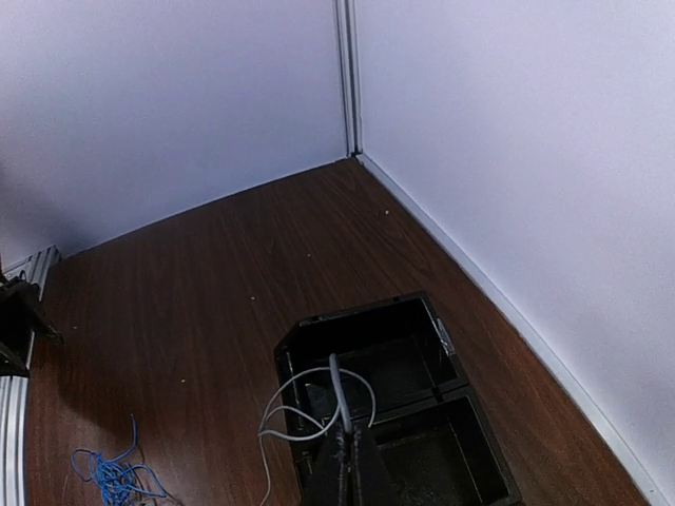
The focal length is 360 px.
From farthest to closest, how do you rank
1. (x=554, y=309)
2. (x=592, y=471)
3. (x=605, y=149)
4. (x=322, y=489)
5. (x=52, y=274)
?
1. (x=52, y=274)
2. (x=554, y=309)
3. (x=592, y=471)
4. (x=605, y=149)
5. (x=322, y=489)

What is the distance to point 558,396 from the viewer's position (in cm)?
34.9

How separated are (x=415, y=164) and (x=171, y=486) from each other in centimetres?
59.6

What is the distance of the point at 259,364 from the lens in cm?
41.9

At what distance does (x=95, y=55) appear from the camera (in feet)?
1.47

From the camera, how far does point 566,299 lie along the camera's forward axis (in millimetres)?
360

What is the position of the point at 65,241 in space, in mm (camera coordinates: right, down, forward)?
(-609, -19, 625)

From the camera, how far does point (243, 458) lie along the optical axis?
0.33 m

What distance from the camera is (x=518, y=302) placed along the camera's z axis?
1.478 feet

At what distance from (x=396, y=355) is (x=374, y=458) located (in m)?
0.35

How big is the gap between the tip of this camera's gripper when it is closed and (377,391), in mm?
312

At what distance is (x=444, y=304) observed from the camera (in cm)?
46.4

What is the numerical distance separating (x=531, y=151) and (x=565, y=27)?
14.3 centimetres

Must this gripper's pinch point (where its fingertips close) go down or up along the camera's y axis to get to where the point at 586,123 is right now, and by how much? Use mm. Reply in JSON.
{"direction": "up", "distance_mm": 172}

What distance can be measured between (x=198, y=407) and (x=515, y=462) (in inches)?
14.38

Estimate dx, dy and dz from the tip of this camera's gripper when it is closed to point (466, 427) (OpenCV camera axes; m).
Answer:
(0.118, 0.117, 0.212)

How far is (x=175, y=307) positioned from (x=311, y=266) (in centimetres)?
21.5

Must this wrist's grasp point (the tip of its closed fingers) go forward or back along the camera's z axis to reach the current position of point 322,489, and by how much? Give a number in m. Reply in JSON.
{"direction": "back", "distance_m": 0.030}

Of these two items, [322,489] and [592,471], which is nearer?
[322,489]

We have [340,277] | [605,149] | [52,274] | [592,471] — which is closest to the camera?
[605,149]

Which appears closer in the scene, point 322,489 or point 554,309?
point 322,489

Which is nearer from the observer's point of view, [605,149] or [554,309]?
[605,149]

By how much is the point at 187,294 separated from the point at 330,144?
0.46m

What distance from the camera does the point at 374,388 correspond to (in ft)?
1.26

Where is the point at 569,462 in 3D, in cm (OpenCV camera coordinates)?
(24.9, 23.3, 29.2)

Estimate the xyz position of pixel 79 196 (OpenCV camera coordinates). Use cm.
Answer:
(-53.4, -11.0, 58.7)

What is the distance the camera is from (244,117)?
65.5cm
